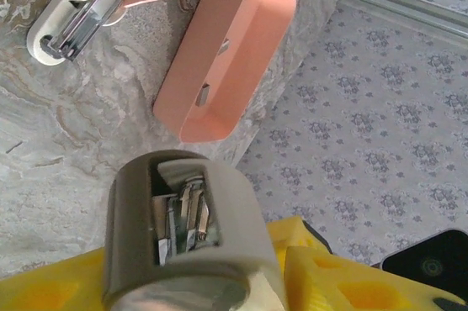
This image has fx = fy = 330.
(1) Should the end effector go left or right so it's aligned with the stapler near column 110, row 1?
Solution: For the stapler near column 110, row 1, it's left.
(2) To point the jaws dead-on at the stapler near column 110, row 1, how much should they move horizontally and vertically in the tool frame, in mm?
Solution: Move the gripper 58 mm left and 62 mm up.
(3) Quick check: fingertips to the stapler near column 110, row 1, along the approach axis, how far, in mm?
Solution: I'd say 145 mm.
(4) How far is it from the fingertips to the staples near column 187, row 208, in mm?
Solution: About 27 mm.
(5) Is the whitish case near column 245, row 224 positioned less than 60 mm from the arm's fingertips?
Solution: Yes
